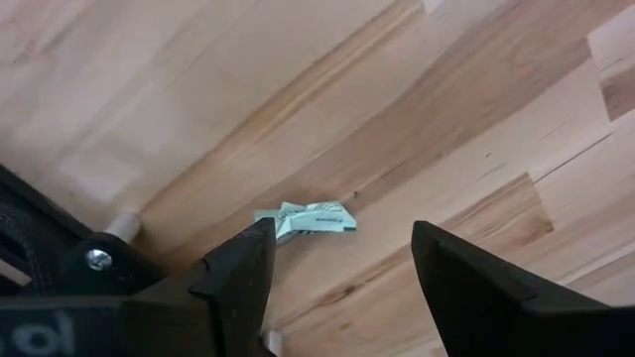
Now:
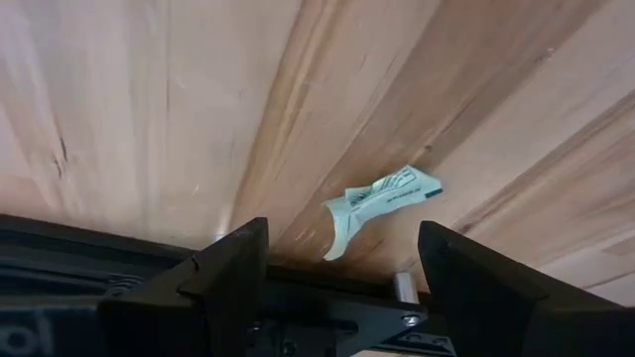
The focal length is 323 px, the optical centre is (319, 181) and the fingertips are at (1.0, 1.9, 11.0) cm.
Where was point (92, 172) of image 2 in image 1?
[55, 80]
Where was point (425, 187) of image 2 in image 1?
[345, 221]
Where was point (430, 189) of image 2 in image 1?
[348, 225]
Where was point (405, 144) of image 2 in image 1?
[341, 183]
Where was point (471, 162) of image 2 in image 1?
[380, 218]
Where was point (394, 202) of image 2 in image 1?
[320, 223]
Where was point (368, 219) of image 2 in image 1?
[297, 229]
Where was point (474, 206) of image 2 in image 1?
[365, 266]
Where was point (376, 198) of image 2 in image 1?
[310, 213]
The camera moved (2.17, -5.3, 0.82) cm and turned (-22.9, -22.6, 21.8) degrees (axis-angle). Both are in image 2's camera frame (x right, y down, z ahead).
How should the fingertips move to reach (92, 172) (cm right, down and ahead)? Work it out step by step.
Match in image 1: (55, 80)
Lens distortion: small
Corrected for the turn = (55, 80) rotated by (22.9, 22.6, -21.8) degrees = (162, 41)
Disparity in y = 41 − 172 = -131 px
Pixels from centre = 41 − 181 = -140 px
Depth = (focal length × move down − pixels from centre × move ahead) / disparity = (323 × (-5.3) − (-140) × 0.82) / (-131) = (-1711.9 − (-114.8)) / (-131) = -1597.1 / (-131) = 12.2 cm
Right of the camera = (x − centre x) × depth / focal length = (92 − 319) × 12.2 / 323 = -8.6 cm
Down from the camera = (y − centre y) × depth / focal length = (172 − 181) × 12.2 / 323 = -0.3 cm
From the fingertips = (right, down, depth) − fingertips = (-8.6, -0.3, 12.2) − (1.0, 1.9, 11.0) = (-9.6, -2.2, 1.2) cm
Would closing now pinch that exact spot? no
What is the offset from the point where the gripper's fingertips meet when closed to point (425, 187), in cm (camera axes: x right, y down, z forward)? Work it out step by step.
Match in image 1: (345, 221)
Lens distortion: small
Corrected for the turn = (345, 221) rotated by (22.9, 22.6, -21.8) degrees = (476, 45)
Disparity in y = 45 − 187 = -142 px
Pixels from centre = 45 − 181 = -136 px
Depth = (focal length × move down − pixels from centre × move ahead) / disparity = (323 × (-5.3) − (-136) × 0.82) / (-142) = (-1711.9 − (-111.52)) / (-142) = -1600.38 / (-142) = 11.3 cm
Right of the camera = (x − centre x) × depth / focal length = (425 − 319) × 11.3 / 323 = 3.7 cm
Down from the camera = (y − centre y) × depth / focal length = (187 − 181) × 11.3 / 323 = 0.2 cm
From the fingertips = (right, down, depth) − fingertips = (3.7, 0.2, 11.3) − (1.0, 1.9, 11.0) = (2.7, -1.7, 0.3) cm
Would closing now pinch that exact spot? maybe
